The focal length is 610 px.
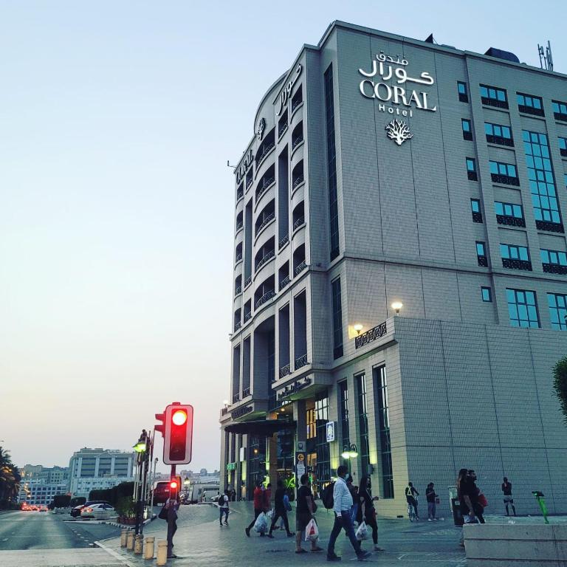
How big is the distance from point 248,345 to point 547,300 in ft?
89.9

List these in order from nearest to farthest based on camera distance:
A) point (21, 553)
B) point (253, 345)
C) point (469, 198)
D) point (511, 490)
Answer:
point (21, 553) < point (511, 490) < point (469, 198) < point (253, 345)

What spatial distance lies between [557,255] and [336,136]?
61.7 ft

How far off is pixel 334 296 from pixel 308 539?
85.7 feet

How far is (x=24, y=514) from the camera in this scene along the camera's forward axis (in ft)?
232

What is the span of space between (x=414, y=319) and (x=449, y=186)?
14.9 meters

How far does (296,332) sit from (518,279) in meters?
16.4

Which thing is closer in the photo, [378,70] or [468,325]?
[468,325]

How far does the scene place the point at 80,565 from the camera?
15.6 m

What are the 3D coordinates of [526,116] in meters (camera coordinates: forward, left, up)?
(49.00, -19.43, 13.40)

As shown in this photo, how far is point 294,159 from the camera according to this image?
158 ft

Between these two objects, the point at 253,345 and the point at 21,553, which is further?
the point at 253,345

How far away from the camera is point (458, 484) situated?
52.2ft

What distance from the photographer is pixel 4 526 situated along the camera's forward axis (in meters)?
38.3

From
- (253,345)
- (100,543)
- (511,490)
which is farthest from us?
(253,345)

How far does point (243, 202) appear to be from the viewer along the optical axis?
214 feet

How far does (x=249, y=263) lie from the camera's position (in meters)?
62.2

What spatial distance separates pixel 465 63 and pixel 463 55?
2.18 feet

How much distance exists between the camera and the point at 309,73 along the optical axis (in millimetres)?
47688

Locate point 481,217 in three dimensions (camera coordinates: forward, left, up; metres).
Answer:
(44.75, -14.50, 4.83)

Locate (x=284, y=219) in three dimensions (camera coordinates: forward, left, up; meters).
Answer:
(51.00, -0.09, 5.32)

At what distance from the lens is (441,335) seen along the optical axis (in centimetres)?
3384

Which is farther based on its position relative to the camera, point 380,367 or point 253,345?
point 253,345
